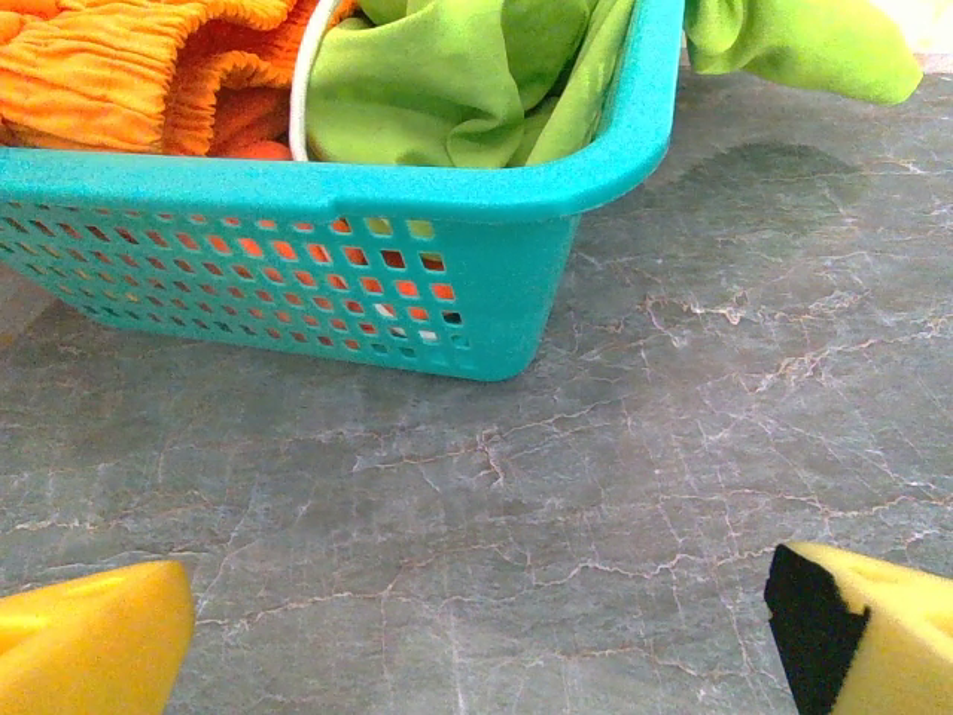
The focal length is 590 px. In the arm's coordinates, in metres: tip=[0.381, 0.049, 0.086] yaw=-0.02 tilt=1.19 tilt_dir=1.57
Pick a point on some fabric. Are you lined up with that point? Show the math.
Fabric: pixel (831, 45)
Spot straight below the gripper: (497, 691)
Error right in the image ≈ 0.143 m
Error up in the image ≈ 0.211 m
Image right, in the arm's axes = (cos(yaw), sin(yaw)) = (cos(-0.02), sin(-0.02)) = (1.000, -0.020)
Image up, in the arm's axes = (-sin(yaw), cos(yaw)) = (0.020, 1.000)
Move = error right * image right + error up * image up = 0.143 * (1.000, -0.020) + 0.211 * (0.020, 1.000) = (0.147, 0.208) m
New position = tip + move = (0.381, 0.049) + (0.147, 0.208) = (0.528, 0.257) m
Distance to move = sqrt(0.147^2 + 0.208^2) = 0.255 m
Lined up (within 0.02 m)? 0.255 >= 0.02, so no
